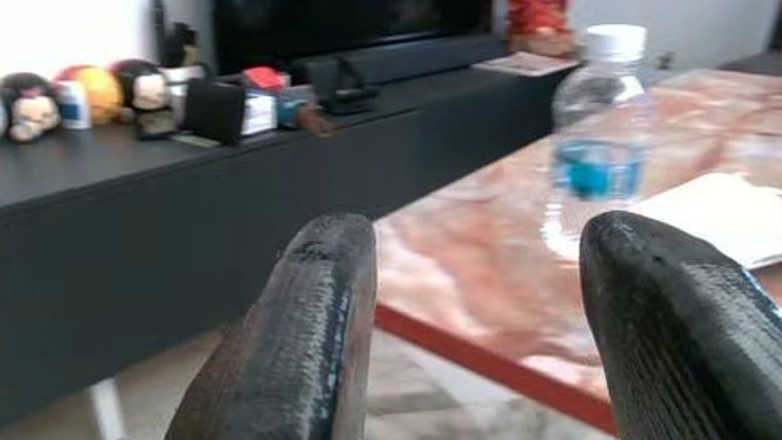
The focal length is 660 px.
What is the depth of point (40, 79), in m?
1.151
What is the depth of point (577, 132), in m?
0.383
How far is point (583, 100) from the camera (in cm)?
37.6
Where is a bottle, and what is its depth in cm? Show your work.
Pixel: (601, 103)
Edges: (555, 138), (648, 146)
Size in pixels = sqrt((648 - 555)**2 + (146 - 138)**2) = 93 px
Physical size ~ 5.3 cm
Distance from the camera = focal length * physical size / size in pixels = 660 * 5.3 / 93 = 37.6 cm
